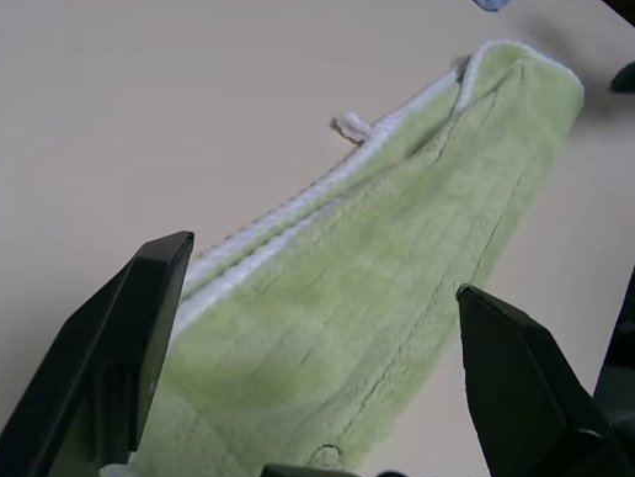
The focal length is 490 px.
**Distance of the point at 243,415 from camera < 0.1 metres? Answer yes or no.**
no

**Distance of the towel near 374,282 from camera < 0.6 metres? Answer yes or no.**
yes

**Distance of the point at 42,11 from camera < 0.21 metres? Answer yes or no.**
no

